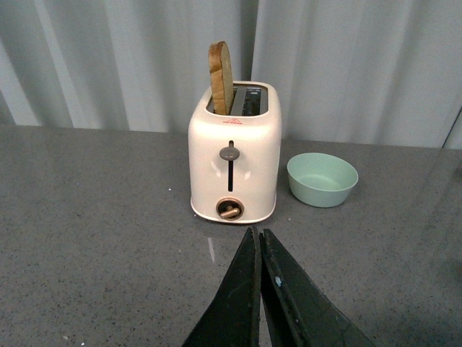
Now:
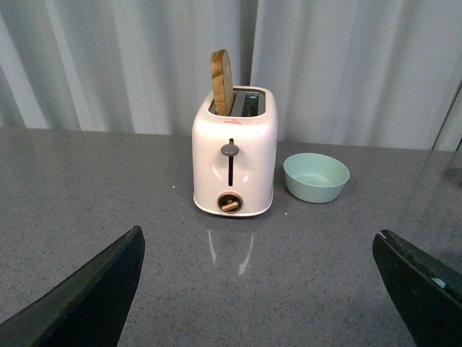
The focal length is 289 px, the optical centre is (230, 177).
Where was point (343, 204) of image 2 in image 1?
[350, 209]
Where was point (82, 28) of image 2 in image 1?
[71, 19]
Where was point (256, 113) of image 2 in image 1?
[258, 111]
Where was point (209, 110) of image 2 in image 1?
[207, 108]
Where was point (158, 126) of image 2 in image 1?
[154, 123]
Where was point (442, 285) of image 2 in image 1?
on the gripper
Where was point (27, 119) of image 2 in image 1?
[17, 116]
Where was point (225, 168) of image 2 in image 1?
[225, 172]
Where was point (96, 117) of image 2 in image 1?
[89, 114]
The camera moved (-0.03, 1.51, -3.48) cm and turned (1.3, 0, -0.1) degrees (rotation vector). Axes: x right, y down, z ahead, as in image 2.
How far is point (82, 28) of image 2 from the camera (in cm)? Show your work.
In image 1: (71, 19)
Lens distortion: small
Corrected for the turn = (71, 19) rotated by (-1.3, 0, 0.1) degrees = (73, 27)
Disparity in x = 73 - 82 = -9 px, too small to triangulate
Depth by eye ~ 63.1 cm
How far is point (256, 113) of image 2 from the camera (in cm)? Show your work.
In image 1: (258, 111)
Lens distortion: small
Corrected for the turn = (258, 111) rotated by (-1.3, 0, 0.1) degrees = (258, 118)
Disparity in y = 118 - 113 = 5 px, too small to triangulate
Depth by eye ~ 45.0 cm
